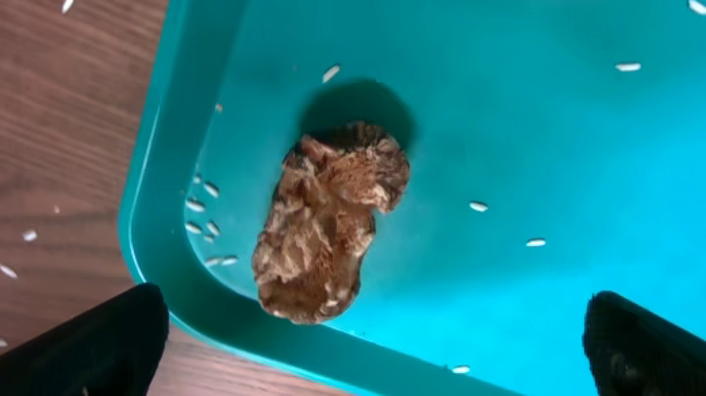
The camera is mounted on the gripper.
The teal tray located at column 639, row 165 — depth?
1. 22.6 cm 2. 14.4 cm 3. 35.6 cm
2. 14.4 cm
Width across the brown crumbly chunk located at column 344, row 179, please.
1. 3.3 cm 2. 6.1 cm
1. 3.3 cm
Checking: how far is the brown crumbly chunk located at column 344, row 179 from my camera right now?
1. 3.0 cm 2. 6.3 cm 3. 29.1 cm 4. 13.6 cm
4. 13.6 cm
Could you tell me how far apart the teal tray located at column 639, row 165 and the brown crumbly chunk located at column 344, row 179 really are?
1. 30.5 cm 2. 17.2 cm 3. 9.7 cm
3. 9.7 cm
